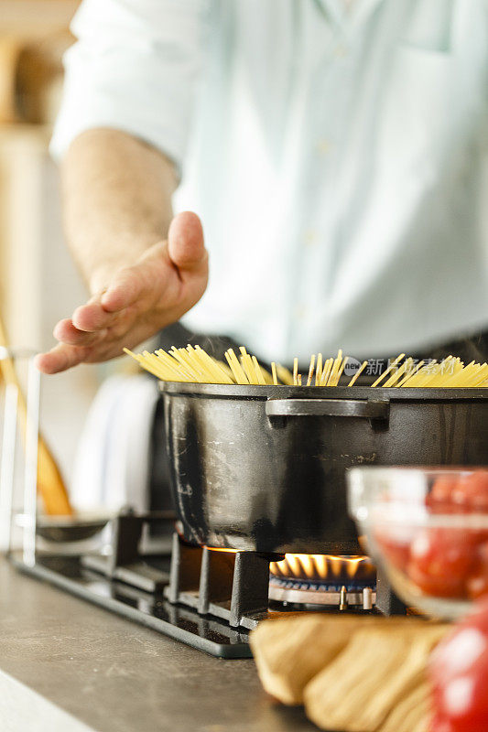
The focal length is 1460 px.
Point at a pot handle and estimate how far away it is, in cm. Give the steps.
Pixel: (329, 408)
Edge pixels: (265, 407), (389, 408)
Apparent size = sqrt((389 - 265)^2 + (408 - 407)^2) = 124 px
True size ≈ 9.5 cm
Depth = focal length * true size / apparent size = 1460 * 9.5 / 124 = 111.9 cm
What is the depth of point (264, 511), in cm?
117.7
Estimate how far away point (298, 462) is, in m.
1.161
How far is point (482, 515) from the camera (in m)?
0.915
